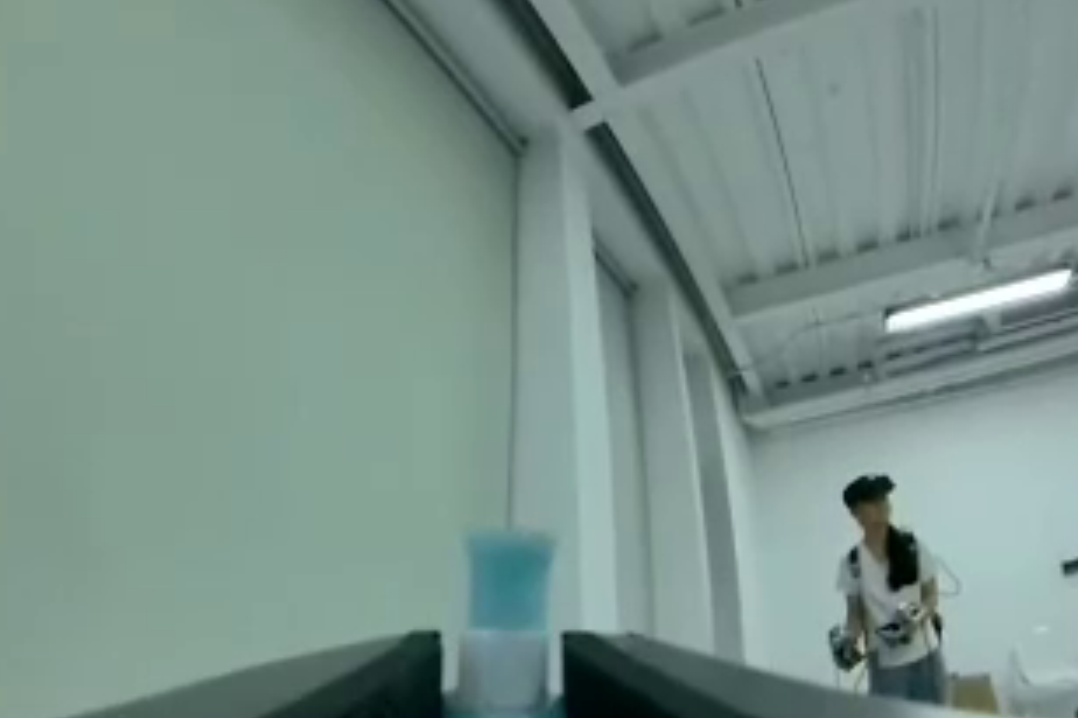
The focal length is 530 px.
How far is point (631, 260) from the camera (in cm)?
227.9
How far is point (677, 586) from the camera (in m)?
1.872
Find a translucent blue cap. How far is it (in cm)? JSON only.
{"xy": [505, 562], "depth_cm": 10.2}
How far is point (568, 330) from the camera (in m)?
1.318
